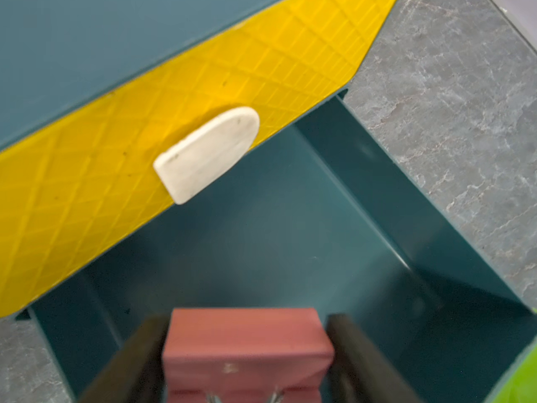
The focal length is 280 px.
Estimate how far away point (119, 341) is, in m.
0.177
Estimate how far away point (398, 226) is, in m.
0.189
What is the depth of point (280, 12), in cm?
7.6
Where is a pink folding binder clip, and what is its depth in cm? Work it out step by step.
Pixel: (245, 357)
Edge pixels: (163, 366), (329, 366)
Span in pixels = 329 − 163 = 166 px
Real span ≈ 4.4 cm
Distance = focal length × real span ÷ span in pixels = 280 × 4.4 ÷ 166 = 7.4 cm
